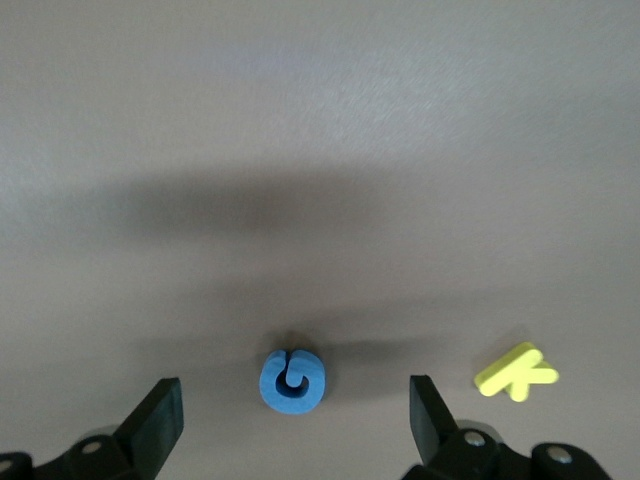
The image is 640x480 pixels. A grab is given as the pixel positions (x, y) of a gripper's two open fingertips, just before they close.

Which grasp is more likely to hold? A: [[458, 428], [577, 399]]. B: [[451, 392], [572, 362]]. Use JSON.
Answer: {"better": "B", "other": "misses"}

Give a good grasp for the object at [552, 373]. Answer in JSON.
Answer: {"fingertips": [[486, 343], [534, 403]]}

